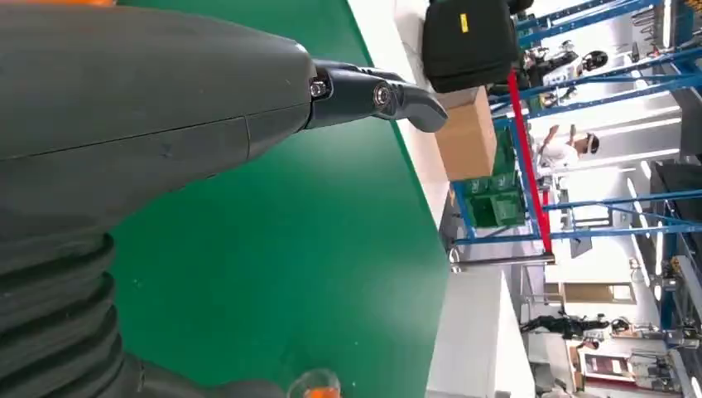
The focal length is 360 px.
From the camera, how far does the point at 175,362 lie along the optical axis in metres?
0.261

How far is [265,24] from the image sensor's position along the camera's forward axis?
0.407 m

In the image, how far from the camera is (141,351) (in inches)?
9.49
